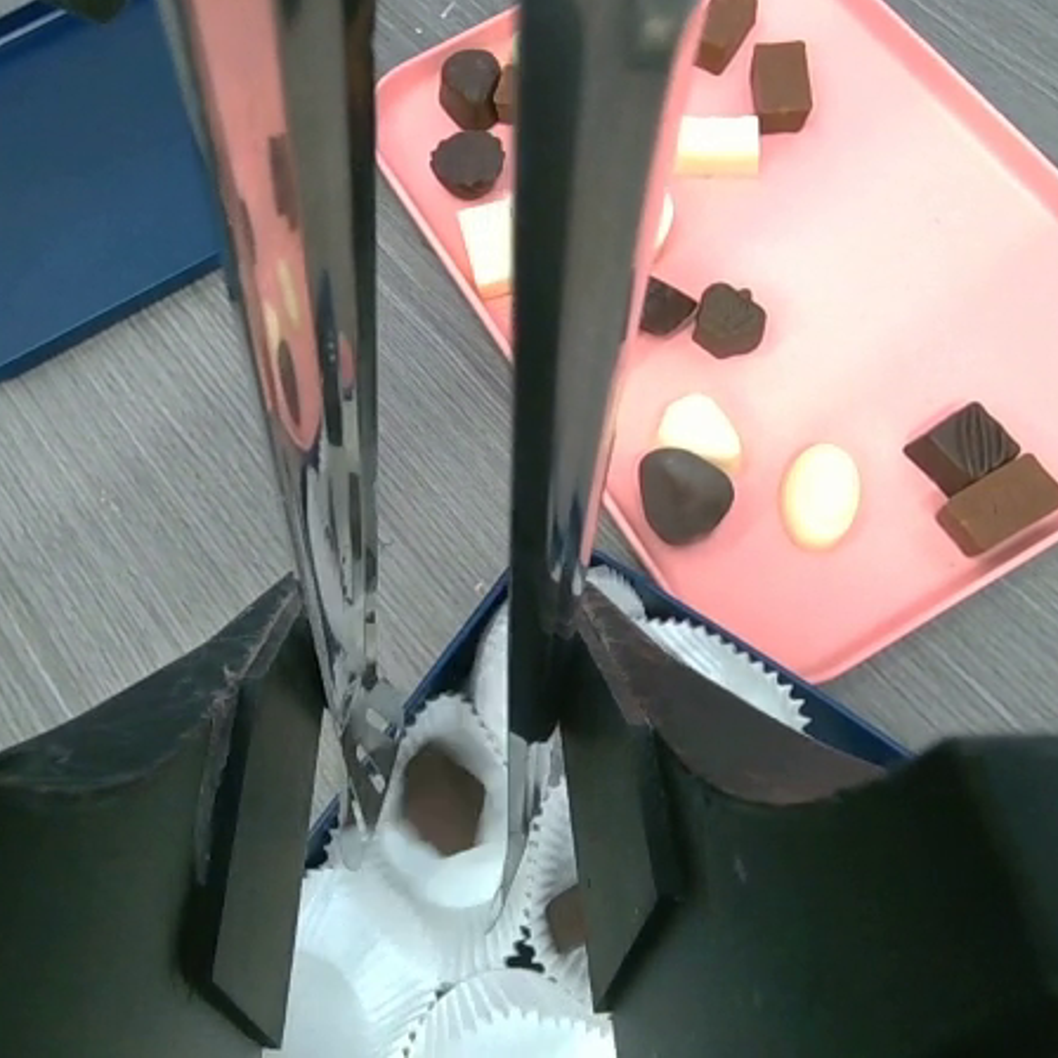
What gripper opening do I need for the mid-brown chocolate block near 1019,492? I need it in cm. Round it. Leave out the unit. 2
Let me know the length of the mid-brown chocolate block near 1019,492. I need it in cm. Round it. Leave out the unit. 4
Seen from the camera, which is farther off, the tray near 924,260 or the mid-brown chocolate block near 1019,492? tray
